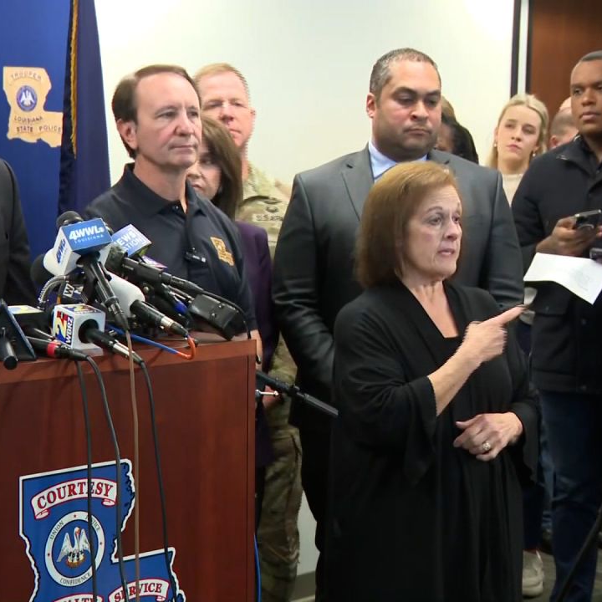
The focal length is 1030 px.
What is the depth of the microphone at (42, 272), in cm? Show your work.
Edges: (45, 252), (36, 290)
Physical size across the line of sight ≈ 6.8 cm
Size in the image = sqrt((45 - 36)^2 + (290 - 252)^2) = 39 px
Distance from the camera = focal length * physical size / size in the image = 1030 * 6.8 / 39 = 179.6 cm
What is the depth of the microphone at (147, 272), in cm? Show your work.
Edges: (110, 248), (202, 293)
Physical size across the line of sight ≈ 16.3 cm
Size in the image = sqrt((202 - 110)^2 + (293 - 248)^2) = 102 px
Distance from the camera = focal length * physical size / size in the image = 1030 * 16.3 / 102 = 164.6 cm
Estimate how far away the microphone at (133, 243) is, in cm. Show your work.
Edges: (118, 230), (143, 252)
Physical size across the line of sight ≈ 5.4 cm
Size in the image = sqrt((143 - 118)^2 + (252 - 230)^2) = 33 px
Distance from the camera = focal length * physical size / size in the image = 1030 * 5.4 / 33 = 168.5 cm
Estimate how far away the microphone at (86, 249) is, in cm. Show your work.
Edges: (65, 213), (128, 331)
Physical size across the line of sight ≈ 20.0 cm
Size in the image = sqrt((128 - 65)^2 + (331 - 213)^2) = 134 px
Distance from the camera = focal length * physical size / size in the image = 1030 * 20.0 / 134 = 153.7 cm
